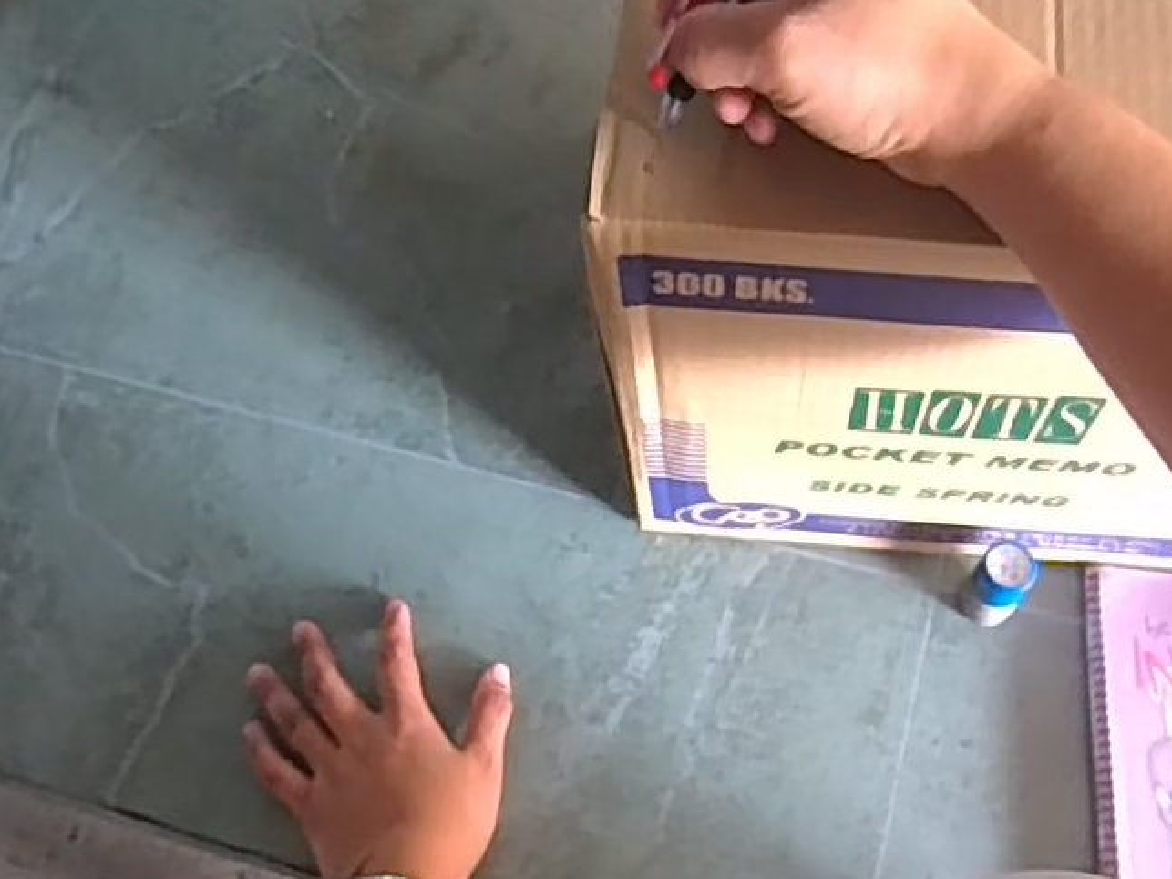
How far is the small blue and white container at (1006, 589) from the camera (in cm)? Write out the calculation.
Edges: (1024, 546), (976, 622)
Actual size ~ 4.8 cm
Apparent size = sqrt((1024 - 976)**2 + (622 - 546)**2) = 90 px
Focal length ~ 1140 px
Depth = focal length * actual size / apparent size = 1140 * 4.8 / 90 = 60.8 cm
